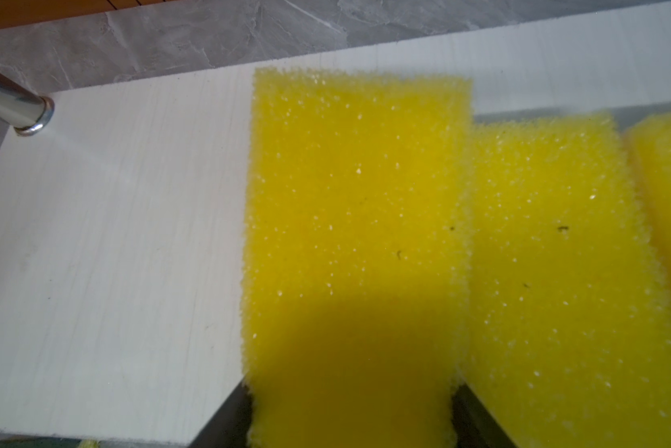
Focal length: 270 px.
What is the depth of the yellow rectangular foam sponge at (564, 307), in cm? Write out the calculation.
Actual span ≈ 6.7 cm
Opposite edges: (471, 333), (664, 280)
Span in pixels = sqrt((664 - 471)^2 + (333 - 280)^2) = 200 px
Distance = focal length * actual span / span in pixels = 270 * 6.7 / 200 = 9.0 cm
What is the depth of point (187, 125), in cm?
17.1
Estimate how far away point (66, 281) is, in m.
0.15
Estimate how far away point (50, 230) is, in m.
0.16
